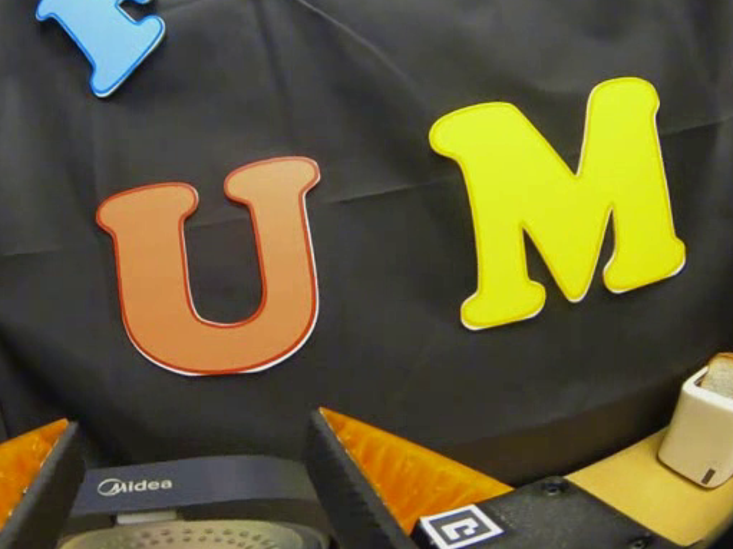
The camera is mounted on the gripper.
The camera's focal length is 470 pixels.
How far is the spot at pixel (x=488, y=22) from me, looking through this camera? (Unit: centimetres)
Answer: 49 cm
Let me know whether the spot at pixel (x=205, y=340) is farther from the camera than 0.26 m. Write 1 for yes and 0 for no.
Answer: 1
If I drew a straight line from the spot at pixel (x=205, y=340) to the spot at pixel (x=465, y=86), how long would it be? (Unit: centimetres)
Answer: 47 cm
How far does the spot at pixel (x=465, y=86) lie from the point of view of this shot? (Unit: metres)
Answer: 0.50 m
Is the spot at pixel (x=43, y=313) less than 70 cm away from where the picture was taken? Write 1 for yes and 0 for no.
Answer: 1
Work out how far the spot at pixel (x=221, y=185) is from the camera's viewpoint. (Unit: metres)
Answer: 0.54 m
